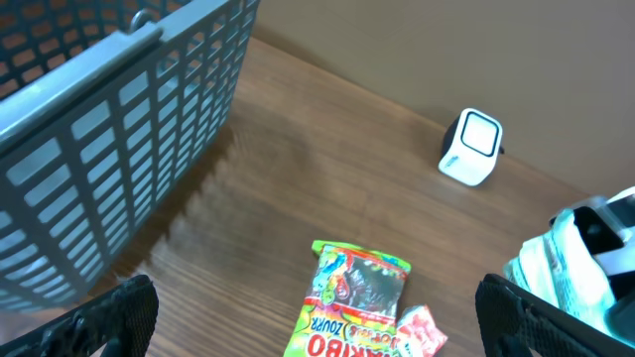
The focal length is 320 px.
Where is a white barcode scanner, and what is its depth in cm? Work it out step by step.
Position in the image: (472, 137)
Endpoints: (455, 178), (487, 115)
Span in the image = √((487 − 455)² + (178 − 115)²) = 71 px
Actual span ≈ 14.1 cm
Depth = focal length × actual span / span in the image = 320 × 14.1 / 71 = 63.5 cm
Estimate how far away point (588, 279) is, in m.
0.216
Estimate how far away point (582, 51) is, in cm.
54.5
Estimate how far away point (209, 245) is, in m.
0.404
